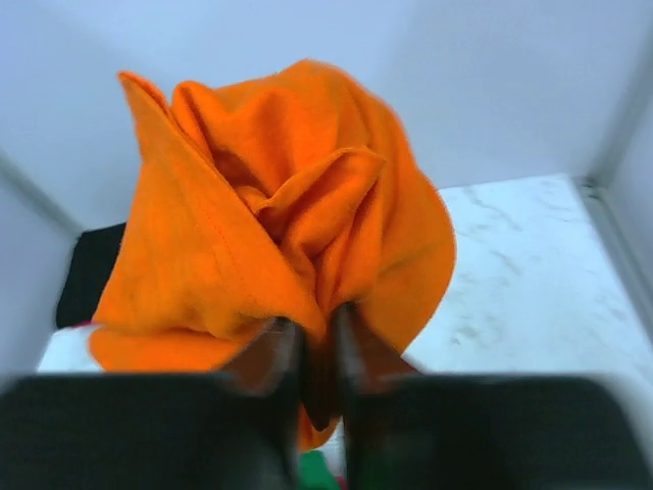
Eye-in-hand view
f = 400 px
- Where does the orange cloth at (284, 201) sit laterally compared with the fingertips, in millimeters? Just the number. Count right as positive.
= -10
